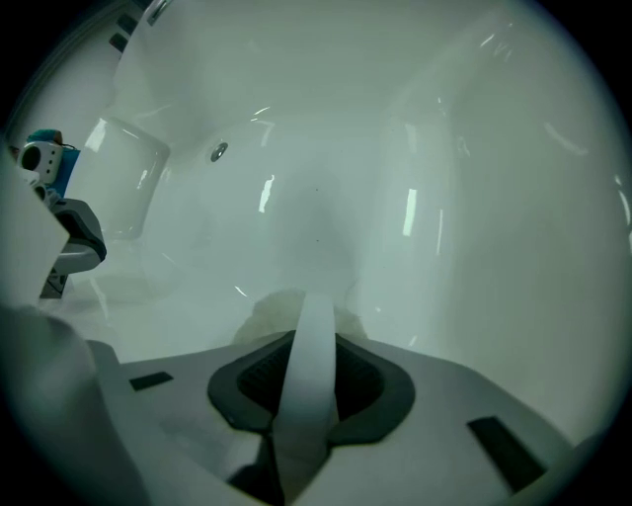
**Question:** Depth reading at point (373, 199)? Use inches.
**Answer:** 7.6

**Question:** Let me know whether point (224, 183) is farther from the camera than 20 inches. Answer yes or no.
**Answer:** no

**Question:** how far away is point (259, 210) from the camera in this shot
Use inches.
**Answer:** 9.8

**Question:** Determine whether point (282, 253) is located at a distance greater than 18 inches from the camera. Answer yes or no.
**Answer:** no

